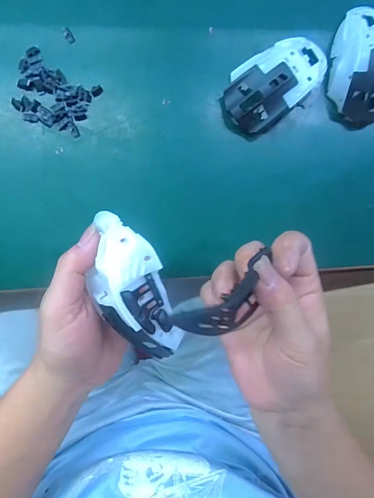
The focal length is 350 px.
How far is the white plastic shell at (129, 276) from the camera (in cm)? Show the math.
Edge pixels: (102, 210), (151, 358)
Real size ≈ 10.7 cm
Size in the image = √((151 - 102)² + (358 - 210)²) = 156 px
Depth = focal length × real size / size in the image = 350 × 10.7 / 156 = 24.0 cm
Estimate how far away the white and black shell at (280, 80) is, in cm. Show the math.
Edge pixels: (226, 118), (319, 47)
Real size ≈ 11.6 cm
Size in the image = √((319 - 226)² + (118 - 47)²) = 117 px
Depth = focal length × real size / size in the image = 350 × 11.6 / 117 = 34.7 cm
